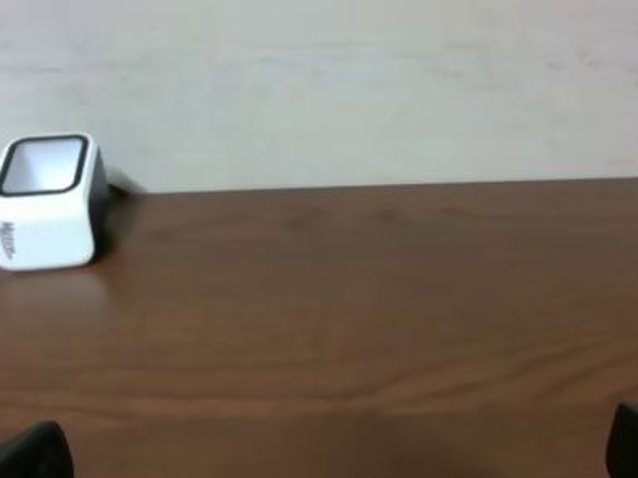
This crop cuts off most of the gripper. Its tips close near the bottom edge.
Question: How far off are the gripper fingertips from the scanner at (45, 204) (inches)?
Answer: 17.0 in.

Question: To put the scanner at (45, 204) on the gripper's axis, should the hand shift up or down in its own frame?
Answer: Down.

